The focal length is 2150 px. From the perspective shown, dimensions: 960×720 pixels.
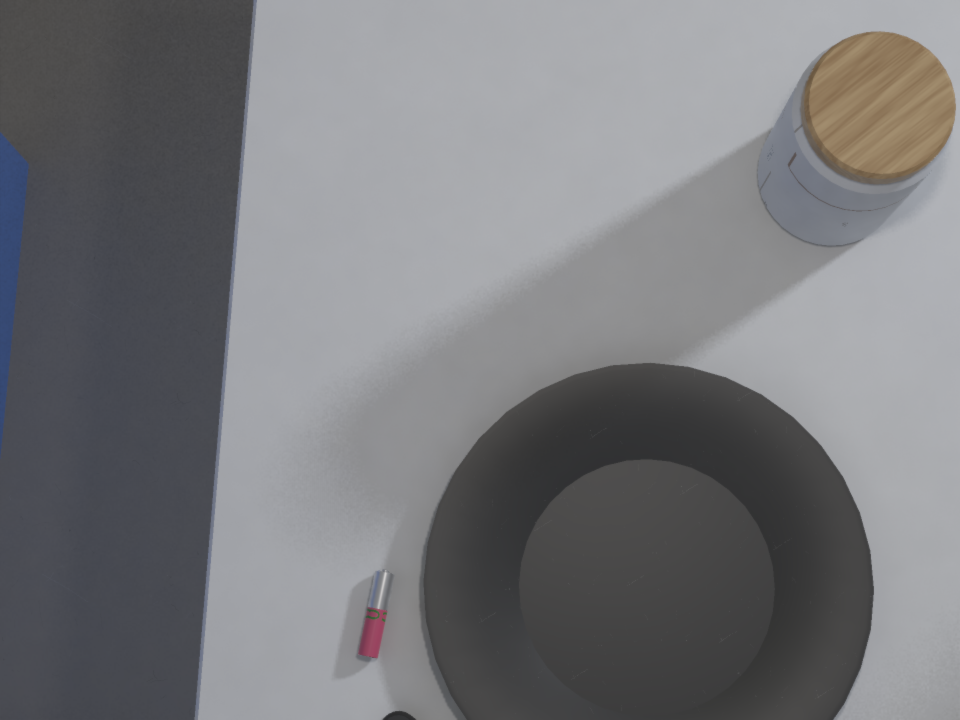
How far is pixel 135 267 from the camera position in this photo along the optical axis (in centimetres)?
176.8

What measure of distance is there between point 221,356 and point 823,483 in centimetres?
76.4

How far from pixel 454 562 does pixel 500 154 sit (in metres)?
0.218

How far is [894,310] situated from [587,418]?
0.568ft

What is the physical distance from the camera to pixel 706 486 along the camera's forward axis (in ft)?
3.653

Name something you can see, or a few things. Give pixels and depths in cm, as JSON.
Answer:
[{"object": "jar", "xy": [856, 137], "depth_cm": 99.0}, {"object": "battery", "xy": [376, 613], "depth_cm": 109.8}]

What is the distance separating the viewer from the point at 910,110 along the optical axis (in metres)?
0.992

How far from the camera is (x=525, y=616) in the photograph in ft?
3.622

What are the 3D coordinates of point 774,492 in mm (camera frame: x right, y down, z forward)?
(152, 68, 1108)

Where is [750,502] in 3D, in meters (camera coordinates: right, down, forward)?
(0.140, 0.074, 1.111)

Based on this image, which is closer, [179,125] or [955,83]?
[955,83]

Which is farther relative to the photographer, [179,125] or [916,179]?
[179,125]

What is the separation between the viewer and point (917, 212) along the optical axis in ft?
3.734

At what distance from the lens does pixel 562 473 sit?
1.112 meters

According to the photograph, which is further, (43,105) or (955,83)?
(43,105)

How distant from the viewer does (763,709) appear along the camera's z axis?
1.091m

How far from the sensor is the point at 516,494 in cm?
110.7

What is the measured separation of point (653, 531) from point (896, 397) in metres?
0.146
